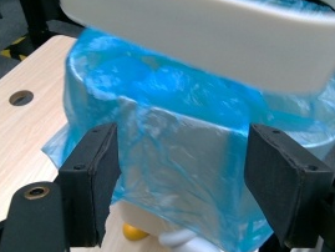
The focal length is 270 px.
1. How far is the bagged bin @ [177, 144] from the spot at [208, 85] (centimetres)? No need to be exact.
6 centimetres.
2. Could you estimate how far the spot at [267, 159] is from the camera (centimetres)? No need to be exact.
9 centimetres.
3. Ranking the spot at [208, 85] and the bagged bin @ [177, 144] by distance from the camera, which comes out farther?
The spot at [208, 85].
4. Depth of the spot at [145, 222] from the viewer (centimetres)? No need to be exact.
31 centimetres.
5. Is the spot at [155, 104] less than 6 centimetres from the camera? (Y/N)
N.
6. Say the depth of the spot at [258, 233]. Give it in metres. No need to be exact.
0.17 metres.
